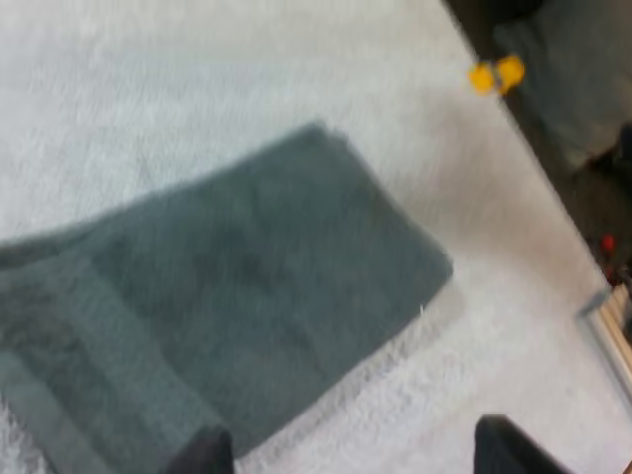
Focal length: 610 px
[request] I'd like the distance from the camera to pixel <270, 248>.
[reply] Estimated at 34.4 centimeters.
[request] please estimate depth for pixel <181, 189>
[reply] That's 32.3 centimeters.
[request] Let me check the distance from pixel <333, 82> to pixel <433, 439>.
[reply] It comes to 24.9 centimeters.
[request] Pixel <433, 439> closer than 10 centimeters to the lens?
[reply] no
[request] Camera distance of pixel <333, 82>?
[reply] It's about 43.6 centimeters away.
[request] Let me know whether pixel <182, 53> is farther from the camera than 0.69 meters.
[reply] no
